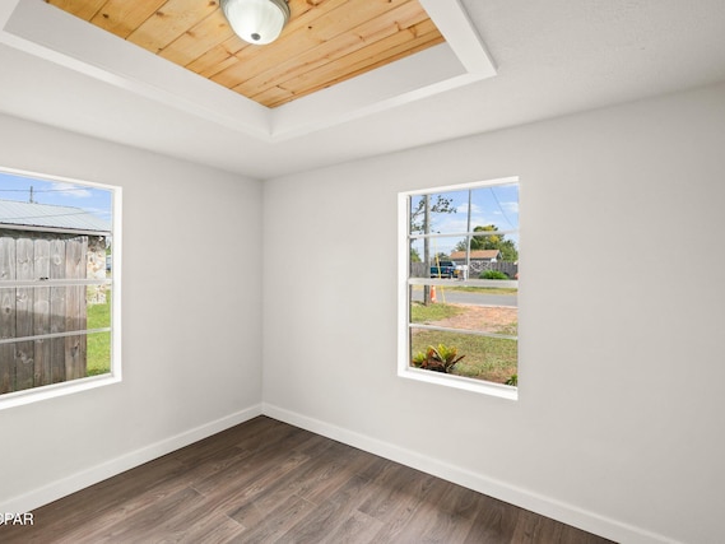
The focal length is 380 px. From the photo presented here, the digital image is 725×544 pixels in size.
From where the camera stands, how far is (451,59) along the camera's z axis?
5.92 ft

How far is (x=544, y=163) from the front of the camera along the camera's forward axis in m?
2.37

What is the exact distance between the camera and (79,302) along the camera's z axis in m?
2.65

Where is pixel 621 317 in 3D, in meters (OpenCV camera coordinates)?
(1.43, 0.25, 2.15)

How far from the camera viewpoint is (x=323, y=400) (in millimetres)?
3401

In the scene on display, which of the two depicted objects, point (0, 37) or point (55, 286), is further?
point (55, 286)

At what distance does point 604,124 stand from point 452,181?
909 millimetres

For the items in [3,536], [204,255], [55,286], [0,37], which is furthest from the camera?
[204,255]

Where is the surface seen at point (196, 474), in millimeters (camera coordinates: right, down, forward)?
(-1209, 1475, 2709)

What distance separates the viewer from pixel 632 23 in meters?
1.44

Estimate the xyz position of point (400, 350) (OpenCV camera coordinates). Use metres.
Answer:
(0.30, 0.62, 2.98)

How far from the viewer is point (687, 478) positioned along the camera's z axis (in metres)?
1.98

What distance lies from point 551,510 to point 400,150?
258 centimetres

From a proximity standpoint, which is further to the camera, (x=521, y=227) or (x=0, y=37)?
(x=521, y=227)

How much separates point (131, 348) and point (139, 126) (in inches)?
63.0

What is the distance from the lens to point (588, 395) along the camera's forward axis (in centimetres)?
223

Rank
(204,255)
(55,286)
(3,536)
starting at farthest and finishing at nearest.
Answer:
(204,255) → (55,286) → (3,536)

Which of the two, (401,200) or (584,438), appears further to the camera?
(401,200)

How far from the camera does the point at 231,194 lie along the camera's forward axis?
351 centimetres

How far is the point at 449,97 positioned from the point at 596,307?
145 cm

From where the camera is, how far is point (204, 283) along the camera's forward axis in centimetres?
330

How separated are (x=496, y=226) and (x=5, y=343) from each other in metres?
3.30

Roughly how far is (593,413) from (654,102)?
1.73 m
